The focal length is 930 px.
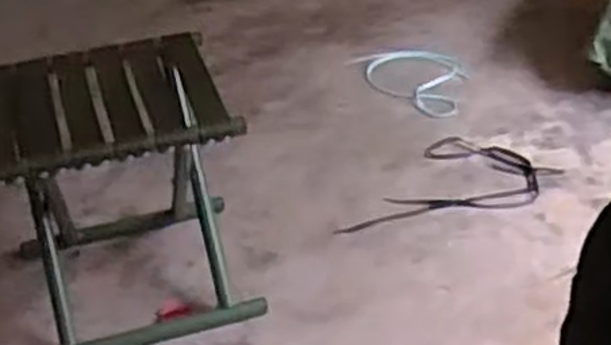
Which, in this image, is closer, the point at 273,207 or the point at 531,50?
the point at 273,207

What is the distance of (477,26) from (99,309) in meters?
1.06

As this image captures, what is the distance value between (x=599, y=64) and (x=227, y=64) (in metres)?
0.78

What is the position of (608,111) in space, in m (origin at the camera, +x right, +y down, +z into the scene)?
(0.535, -0.107, 1.632)

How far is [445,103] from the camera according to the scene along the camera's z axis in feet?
5.56

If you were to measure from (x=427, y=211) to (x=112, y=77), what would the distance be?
52.9 cm

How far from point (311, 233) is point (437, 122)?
0.33m

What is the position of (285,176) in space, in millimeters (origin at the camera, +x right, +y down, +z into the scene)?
(-33, 7, 1581)

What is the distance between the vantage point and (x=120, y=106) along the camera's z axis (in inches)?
45.70

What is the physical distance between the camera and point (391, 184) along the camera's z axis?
1517mm

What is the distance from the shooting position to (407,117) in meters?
1.68

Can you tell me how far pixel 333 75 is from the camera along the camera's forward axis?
1866mm

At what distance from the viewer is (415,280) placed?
4.323 feet

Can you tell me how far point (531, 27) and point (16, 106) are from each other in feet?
3.85

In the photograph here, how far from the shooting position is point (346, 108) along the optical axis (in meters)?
1.72

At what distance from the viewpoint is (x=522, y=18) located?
1989 millimetres

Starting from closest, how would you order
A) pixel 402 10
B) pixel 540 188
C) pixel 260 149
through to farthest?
pixel 540 188 → pixel 260 149 → pixel 402 10

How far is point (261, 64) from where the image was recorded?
199.1 centimetres

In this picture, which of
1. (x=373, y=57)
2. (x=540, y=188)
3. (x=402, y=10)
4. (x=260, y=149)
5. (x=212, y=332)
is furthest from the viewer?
(x=402, y=10)

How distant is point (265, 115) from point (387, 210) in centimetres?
39.4

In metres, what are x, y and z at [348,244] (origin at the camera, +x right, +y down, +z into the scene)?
(0.065, 0.110, 1.426)

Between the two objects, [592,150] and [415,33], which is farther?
[415,33]
